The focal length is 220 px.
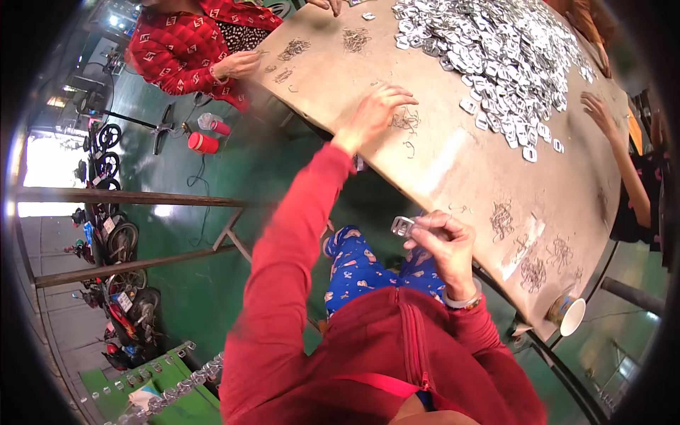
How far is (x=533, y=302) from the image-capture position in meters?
0.327

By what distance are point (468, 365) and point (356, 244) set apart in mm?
543

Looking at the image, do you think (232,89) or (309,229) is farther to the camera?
(232,89)

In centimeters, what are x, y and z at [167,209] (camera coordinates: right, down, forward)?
(-186.0, -7.0, 172.1)

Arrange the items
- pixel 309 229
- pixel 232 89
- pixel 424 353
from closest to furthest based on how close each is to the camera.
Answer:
pixel 424 353 → pixel 309 229 → pixel 232 89

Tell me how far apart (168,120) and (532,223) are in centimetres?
298.4

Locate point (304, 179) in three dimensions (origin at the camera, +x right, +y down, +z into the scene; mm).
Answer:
(-62, -56, 323)

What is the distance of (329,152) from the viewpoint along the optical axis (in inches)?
12.94

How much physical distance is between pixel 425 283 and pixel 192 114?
7.466 ft

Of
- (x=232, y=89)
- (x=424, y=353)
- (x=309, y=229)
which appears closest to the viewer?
(x=424, y=353)

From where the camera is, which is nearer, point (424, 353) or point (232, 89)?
point (424, 353)

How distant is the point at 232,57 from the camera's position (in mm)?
396

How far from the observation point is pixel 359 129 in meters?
0.338

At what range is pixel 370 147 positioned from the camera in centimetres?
42.2

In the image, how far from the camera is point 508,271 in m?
0.355

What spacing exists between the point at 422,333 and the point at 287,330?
185mm

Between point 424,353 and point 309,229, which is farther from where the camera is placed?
point 309,229

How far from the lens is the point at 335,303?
0.514m

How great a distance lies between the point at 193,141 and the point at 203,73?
1.094m

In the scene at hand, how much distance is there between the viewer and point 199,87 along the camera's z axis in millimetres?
452

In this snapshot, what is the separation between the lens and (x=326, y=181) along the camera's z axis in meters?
0.328

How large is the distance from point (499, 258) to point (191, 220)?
201.8cm

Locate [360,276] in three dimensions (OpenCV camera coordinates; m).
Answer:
(0.042, 0.158, 0.562)
